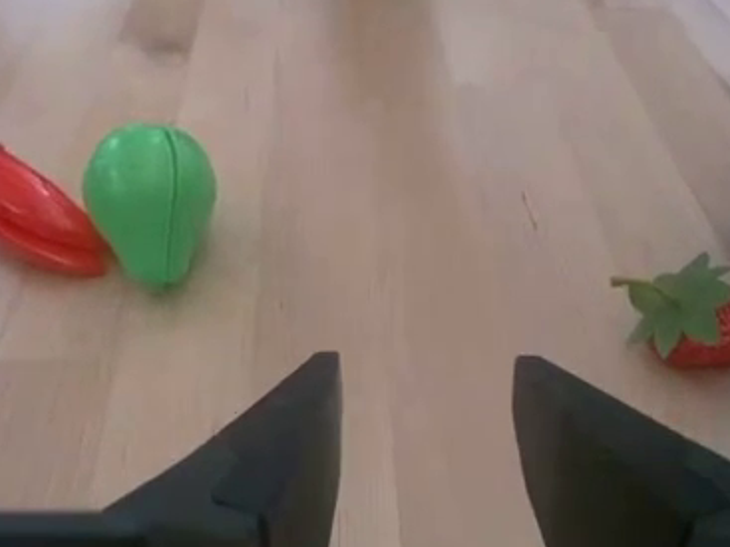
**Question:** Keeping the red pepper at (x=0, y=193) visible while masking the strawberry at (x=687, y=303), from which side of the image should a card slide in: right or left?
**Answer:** right

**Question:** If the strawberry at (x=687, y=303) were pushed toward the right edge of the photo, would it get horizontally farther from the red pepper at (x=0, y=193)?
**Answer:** yes

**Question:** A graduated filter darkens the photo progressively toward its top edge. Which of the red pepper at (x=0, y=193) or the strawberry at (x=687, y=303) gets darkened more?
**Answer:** the red pepper

